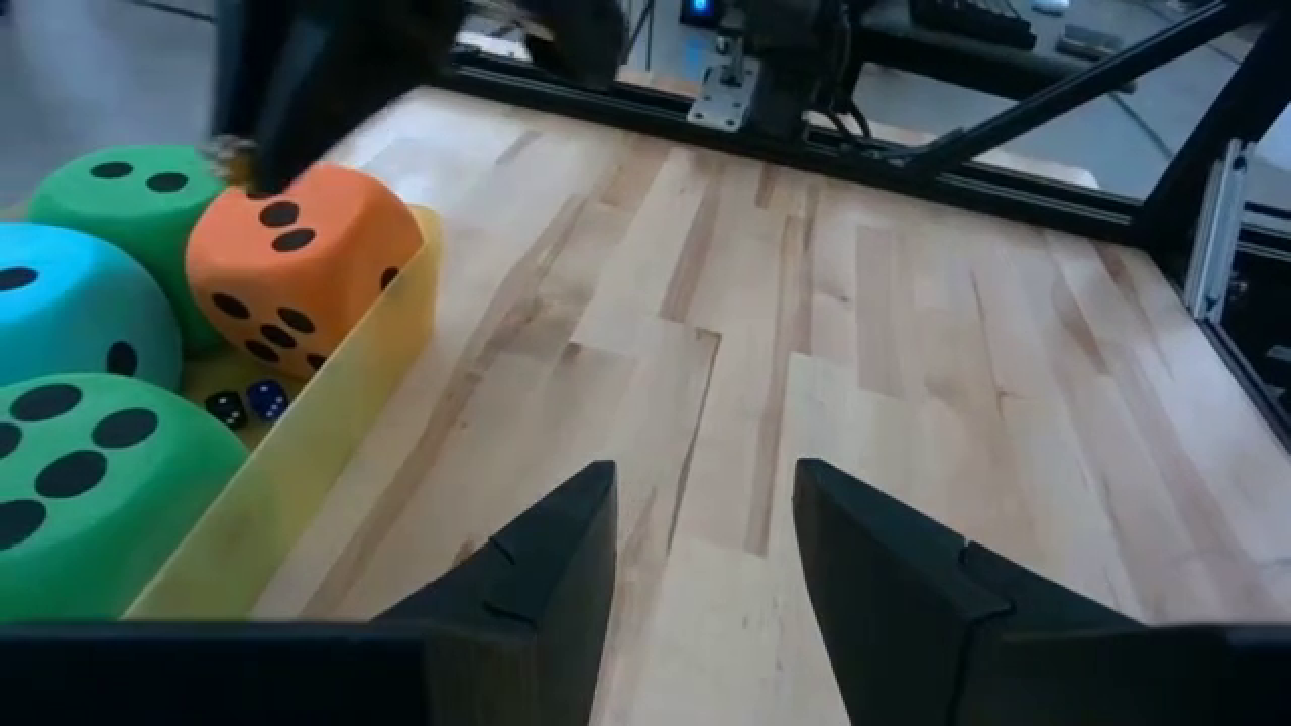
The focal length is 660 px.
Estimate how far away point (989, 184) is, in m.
0.62
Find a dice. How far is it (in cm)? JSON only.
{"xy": [297, 253], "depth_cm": 27.9}
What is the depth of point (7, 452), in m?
0.19
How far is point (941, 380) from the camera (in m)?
0.41
